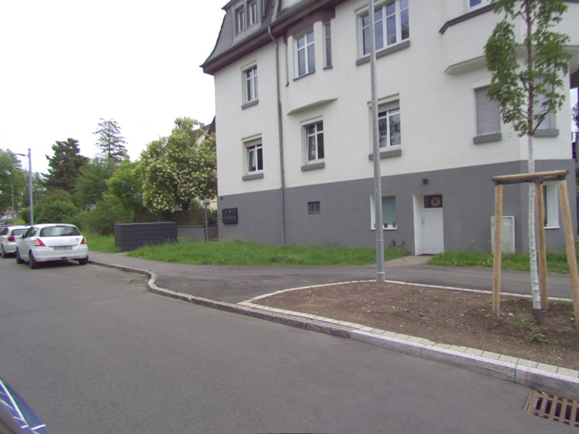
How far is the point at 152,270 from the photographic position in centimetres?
1002

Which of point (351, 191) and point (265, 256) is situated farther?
point (351, 191)

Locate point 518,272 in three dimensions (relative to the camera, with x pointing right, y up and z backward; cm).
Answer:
(458, -109, -716)

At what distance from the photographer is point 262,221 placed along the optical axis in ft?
53.6

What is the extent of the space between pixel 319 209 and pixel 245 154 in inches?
216

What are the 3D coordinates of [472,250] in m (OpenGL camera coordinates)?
(4.83, -0.86, -9.46)

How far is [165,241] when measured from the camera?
18414 millimetres

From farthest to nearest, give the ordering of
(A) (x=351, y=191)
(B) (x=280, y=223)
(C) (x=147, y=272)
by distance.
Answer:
(B) (x=280, y=223) > (A) (x=351, y=191) > (C) (x=147, y=272)

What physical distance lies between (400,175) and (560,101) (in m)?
7.44

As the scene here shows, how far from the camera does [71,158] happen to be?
7229 cm

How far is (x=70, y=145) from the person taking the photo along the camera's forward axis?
240ft

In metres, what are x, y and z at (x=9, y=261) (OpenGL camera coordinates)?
(-10.94, -1.68, -14.31)

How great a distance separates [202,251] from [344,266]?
5835mm

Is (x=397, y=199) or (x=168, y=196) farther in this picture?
(x=168, y=196)

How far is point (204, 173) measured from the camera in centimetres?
2085

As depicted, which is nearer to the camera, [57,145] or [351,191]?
[351,191]

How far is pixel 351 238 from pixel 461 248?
162 inches

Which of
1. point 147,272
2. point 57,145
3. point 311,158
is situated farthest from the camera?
point 57,145

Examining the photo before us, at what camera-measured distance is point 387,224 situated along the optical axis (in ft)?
39.8

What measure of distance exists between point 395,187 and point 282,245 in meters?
5.65

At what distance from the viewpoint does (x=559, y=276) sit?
6592 mm

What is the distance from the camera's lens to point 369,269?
844cm

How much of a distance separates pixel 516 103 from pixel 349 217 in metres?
8.75
